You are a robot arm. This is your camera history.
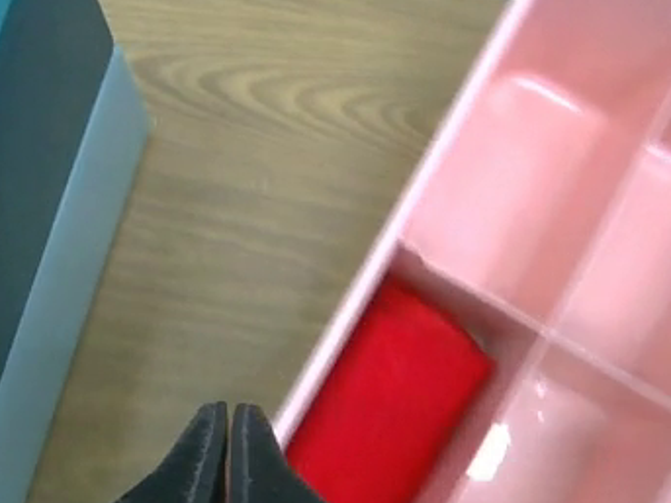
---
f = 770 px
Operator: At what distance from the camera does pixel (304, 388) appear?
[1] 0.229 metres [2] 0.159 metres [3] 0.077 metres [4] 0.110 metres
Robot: [1] 0.229 metres
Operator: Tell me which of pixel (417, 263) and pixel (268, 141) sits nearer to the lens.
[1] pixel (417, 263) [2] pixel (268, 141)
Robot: [1] pixel (417, 263)
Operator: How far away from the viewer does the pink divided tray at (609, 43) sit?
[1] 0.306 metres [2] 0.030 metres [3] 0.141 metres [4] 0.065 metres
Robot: [1] 0.306 metres
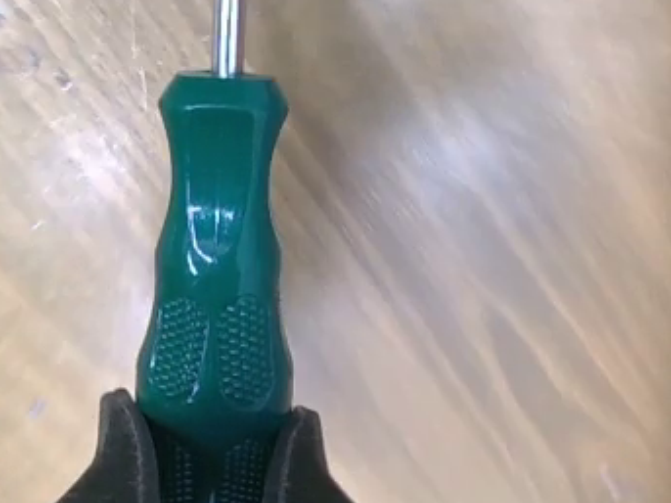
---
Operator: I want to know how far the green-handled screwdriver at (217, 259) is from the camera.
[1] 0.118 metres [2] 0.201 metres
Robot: [1] 0.118 metres
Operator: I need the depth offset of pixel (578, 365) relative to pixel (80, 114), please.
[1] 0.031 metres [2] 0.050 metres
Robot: [1] 0.031 metres
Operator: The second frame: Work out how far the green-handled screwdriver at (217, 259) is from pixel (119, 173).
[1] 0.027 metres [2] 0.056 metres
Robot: [2] 0.056 metres
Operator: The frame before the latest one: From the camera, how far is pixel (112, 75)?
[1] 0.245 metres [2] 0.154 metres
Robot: [1] 0.245 metres
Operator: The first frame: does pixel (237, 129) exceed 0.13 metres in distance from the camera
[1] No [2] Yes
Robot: [2] Yes
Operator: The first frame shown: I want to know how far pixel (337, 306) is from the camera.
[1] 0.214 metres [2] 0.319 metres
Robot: [2] 0.319 metres
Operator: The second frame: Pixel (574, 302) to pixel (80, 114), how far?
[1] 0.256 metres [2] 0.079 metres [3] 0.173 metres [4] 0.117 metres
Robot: [4] 0.117 metres
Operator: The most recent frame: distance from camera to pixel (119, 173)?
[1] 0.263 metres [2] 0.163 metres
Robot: [2] 0.163 metres
